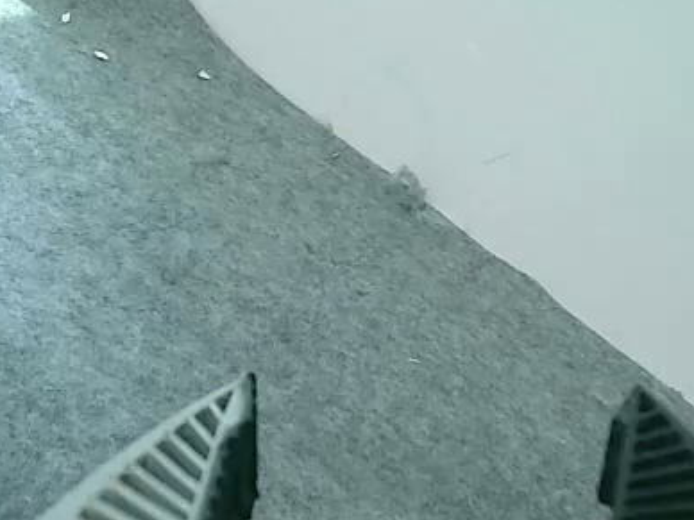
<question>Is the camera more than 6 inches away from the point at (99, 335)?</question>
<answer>Yes</answer>
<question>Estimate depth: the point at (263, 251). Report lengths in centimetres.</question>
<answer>35.5 centimetres</answer>
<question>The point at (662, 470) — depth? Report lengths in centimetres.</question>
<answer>10.3 centimetres</answer>
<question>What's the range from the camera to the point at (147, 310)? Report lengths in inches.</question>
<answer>11.9 inches</answer>
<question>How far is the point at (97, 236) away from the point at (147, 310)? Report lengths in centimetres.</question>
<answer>4.1 centimetres</answer>
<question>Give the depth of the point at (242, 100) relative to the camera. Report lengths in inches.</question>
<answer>17.2 inches</answer>
